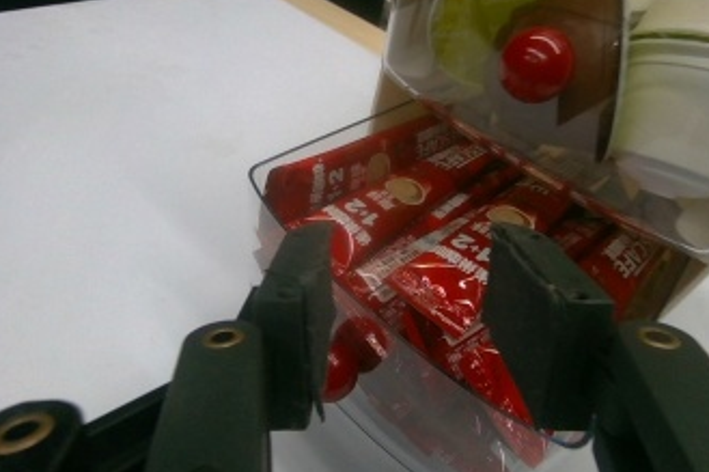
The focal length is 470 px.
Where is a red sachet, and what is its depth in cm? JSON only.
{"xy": [313, 179], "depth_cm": 16.7}
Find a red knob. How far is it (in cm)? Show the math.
Pixel: (537, 54)
Edges: (537, 26), (537, 102)
Size in the image = 102 - 26 = 76 px
Physical size ~ 1.7 cm
Depth = focal length * physical size / size in the image = 470 * 1.7 / 76 = 10.5 cm
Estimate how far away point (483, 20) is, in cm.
13.7
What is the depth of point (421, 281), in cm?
13.9
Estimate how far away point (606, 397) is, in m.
0.069
